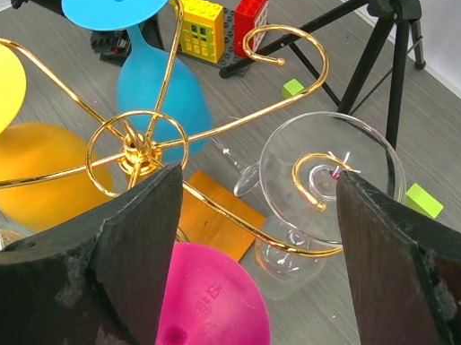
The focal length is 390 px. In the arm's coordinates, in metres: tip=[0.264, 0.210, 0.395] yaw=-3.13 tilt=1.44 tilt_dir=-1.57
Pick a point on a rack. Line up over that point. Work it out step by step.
Rack: at (136, 150)
Going straight down, the gripper lands at: (234, 310)
Error right in the image ≈ -0.062 m
Error up in the image ≈ 0.038 m
Image right, in the arm's axes = (cos(yaw), sin(yaw)) = (cos(-3.13), sin(-3.13)) = (-1.000, -0.012)
Image up, in the arm's axes = (-sin(yaw), cos(yaw)) = (0.012, -1.000)
Move = error right × image right + error up × image up = -0.062 × (-1.000, -0.012) + 0.038 × (0.012, -1.000) = (0.062, -0.037) m
New position = tip + move = (0.264, 0.210) + (0.062, -0.037) = (0.326, 0.173) m
Distance to move = √(0.062² + (-0.037)²) = 0.072 m
Lined up before the move (within 0.02 m)? 0.072 ≥ 0.02, so no
